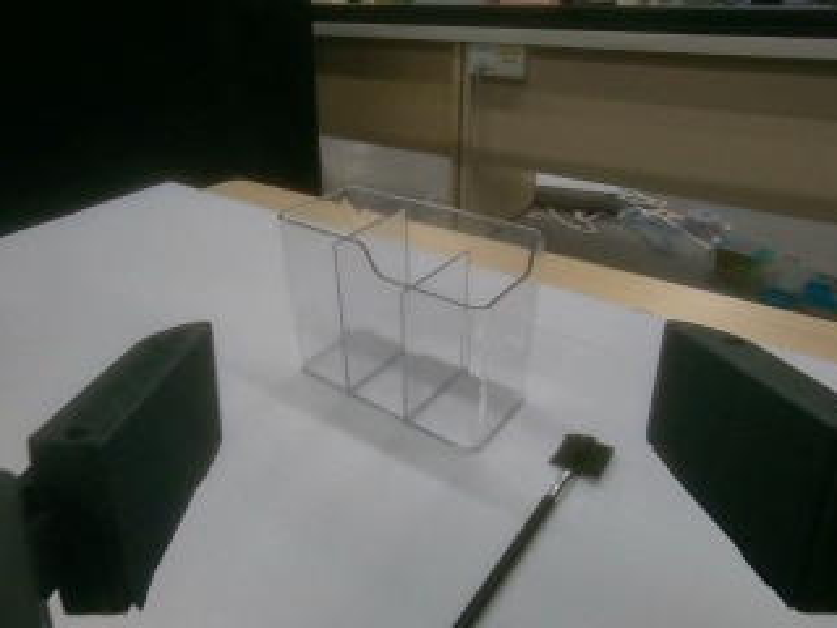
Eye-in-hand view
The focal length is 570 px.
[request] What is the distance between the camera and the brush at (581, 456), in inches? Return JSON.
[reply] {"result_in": 11.2}
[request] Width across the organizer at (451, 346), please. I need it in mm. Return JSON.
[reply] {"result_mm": 134}
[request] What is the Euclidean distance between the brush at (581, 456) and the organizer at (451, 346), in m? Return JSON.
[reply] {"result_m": 0.092}
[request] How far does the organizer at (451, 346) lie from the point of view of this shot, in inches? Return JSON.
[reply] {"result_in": 10.2}
